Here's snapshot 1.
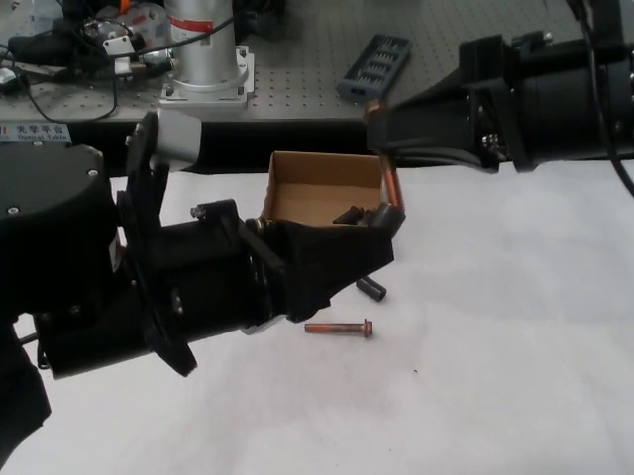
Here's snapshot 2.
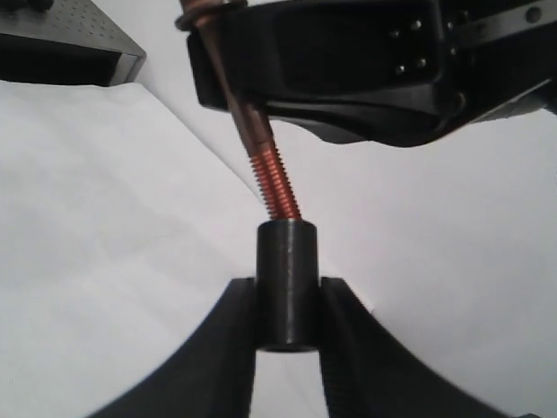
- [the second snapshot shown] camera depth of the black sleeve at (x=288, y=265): 11.5 centimeters
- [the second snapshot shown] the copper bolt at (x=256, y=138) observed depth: 11.9 centimeters
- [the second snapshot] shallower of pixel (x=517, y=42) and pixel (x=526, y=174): Pixel (x=517, y=42)
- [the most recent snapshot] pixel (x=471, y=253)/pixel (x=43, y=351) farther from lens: Pixel (x=471, y=253)
